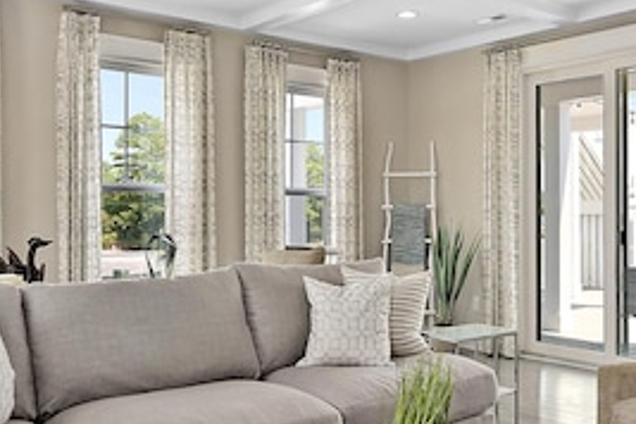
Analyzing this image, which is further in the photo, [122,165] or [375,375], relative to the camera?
[122,165]

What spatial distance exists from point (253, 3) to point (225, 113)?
91cm

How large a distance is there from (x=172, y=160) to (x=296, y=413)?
3.54m

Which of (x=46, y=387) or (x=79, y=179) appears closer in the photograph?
(x=46, y=387)

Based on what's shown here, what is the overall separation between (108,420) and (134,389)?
36cm

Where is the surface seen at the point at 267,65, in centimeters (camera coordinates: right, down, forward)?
(-40, -120, 646)

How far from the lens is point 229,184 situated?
6218 millimetres

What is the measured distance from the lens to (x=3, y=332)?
8.93 ft

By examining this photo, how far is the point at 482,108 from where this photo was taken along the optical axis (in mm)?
6789

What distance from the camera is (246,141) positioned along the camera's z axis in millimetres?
6285

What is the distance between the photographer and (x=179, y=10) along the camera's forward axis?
591 centimetres

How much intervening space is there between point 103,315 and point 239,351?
597 millimetres

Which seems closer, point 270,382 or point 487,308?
point 270,382

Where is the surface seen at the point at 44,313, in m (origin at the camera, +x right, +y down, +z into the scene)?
(-1.01, 0.38, 2.83)

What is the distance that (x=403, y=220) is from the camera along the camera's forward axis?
22.6 ft

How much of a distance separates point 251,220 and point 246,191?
0.77 feet

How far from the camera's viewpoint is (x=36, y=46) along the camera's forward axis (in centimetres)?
538

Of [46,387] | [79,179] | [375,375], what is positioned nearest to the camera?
[46,387]

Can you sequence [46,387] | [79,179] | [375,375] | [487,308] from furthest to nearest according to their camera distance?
[487,308] → [79,179] → [375,375] → [46,387]

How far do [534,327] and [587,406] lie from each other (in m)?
1.85

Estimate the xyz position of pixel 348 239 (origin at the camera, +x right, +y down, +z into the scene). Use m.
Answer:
(0.29, 0.27, 6.94)

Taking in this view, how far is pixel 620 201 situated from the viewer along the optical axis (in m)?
5.83

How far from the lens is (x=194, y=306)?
319 centimetres
